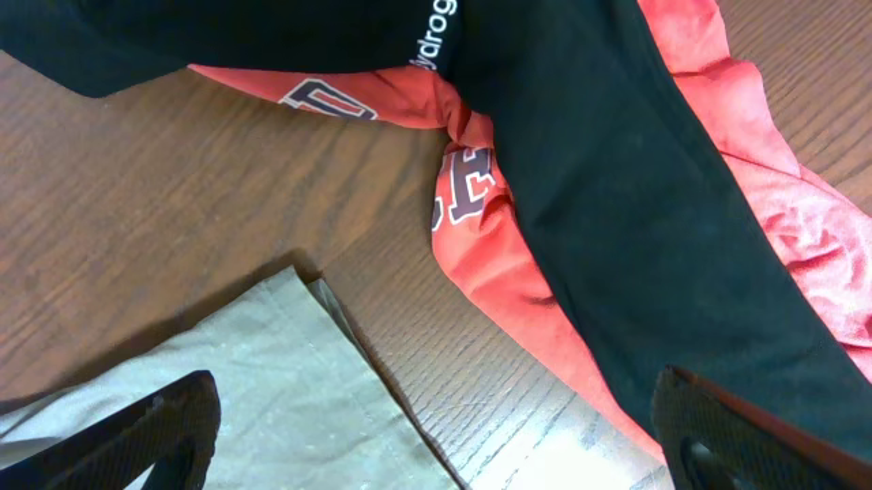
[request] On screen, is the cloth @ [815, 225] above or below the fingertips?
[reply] above
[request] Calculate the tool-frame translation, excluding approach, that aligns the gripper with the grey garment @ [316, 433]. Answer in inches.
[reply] 2.6 in left, 5.1 in down
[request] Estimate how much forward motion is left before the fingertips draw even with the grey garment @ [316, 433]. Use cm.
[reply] about 10.9 cm
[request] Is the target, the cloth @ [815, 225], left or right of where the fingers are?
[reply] right
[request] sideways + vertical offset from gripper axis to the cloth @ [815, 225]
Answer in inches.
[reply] 8.6 in right, 0.9 in down
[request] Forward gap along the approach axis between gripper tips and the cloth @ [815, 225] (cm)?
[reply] about 16.1 cm
